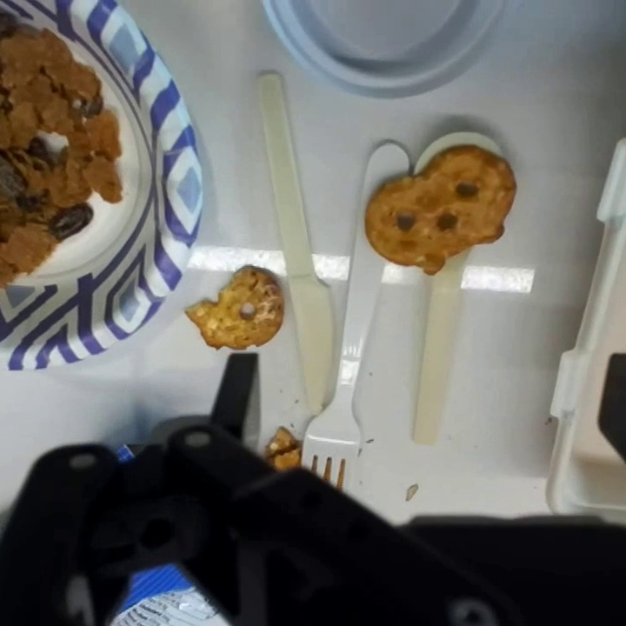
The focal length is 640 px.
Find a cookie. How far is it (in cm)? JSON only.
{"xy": [437, 211], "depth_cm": 25.6}
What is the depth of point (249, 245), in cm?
26.9
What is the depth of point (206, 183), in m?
0.258
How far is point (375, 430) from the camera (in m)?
0.305
